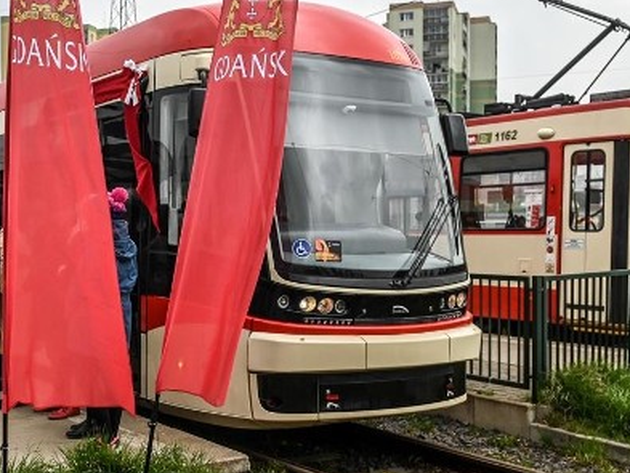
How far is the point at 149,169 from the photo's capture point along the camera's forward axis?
771 cm

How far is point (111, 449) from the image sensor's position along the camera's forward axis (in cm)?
591

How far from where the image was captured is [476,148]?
15.8 metres

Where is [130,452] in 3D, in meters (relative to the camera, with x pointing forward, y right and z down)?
(5.93, -1.14, 1.34)

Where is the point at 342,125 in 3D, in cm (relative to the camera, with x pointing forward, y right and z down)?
(750, 20, -84)

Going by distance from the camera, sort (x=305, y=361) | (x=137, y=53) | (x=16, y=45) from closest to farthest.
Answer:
(x=16, y=45)
(x=305, y=361)
(x=137, y=53)

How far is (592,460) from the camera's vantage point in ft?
27.1

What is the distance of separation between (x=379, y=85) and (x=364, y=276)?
63.8 inches

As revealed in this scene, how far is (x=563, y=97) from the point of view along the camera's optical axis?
49.9 feet

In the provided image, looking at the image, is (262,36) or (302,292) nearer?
(262,36)

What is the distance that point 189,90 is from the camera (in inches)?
285

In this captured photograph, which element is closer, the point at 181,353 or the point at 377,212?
the point at 181,353

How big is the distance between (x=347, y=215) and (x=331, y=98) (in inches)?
36.6

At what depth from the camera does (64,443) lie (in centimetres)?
717

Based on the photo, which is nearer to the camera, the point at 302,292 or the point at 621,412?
the point at 302,292

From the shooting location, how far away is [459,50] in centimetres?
4380

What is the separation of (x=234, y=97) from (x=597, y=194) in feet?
32.6

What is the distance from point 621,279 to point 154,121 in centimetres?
516

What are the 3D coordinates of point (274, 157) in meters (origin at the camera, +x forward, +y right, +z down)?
(5.08, -0.21, -0.41)

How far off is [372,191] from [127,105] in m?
2.09

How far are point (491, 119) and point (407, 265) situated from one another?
28.1ft

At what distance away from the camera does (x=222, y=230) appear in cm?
515

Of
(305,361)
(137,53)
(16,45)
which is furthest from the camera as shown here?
(137,53)
